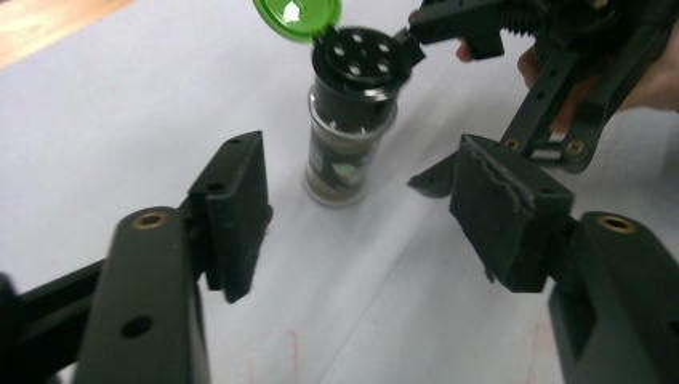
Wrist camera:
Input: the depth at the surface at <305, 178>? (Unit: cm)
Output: Somewhere near 22.7 cm.
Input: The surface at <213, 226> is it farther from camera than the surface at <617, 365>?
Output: Yes
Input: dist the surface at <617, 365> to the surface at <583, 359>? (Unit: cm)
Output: Roughly 1.1 cm.
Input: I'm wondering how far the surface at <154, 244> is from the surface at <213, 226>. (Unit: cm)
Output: About 1.4 cm, straight-line.
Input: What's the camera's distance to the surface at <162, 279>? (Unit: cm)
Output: Depth: 6.1 cm.
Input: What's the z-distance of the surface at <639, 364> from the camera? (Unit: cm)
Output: 5.0 cm, roughly.
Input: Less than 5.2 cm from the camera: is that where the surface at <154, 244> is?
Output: No
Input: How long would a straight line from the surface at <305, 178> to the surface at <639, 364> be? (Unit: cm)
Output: approx 19.2 cm
